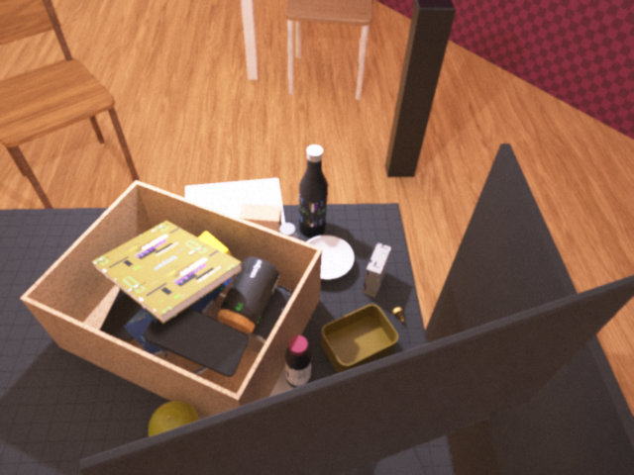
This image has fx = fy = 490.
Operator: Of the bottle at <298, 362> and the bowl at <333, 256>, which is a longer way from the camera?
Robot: the bowl
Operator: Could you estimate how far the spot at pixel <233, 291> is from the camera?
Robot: 85.7 cm
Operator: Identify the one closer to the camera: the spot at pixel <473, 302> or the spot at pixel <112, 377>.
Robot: the spot at pixel <112, 377>
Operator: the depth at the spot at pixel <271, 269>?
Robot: 87.7 cm
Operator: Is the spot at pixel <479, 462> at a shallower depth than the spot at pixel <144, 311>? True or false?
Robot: false
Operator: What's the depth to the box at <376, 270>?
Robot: 95.0 cm
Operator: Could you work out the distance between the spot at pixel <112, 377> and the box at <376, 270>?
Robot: 52.4 cm
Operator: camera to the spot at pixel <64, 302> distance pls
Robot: 88.6 cm
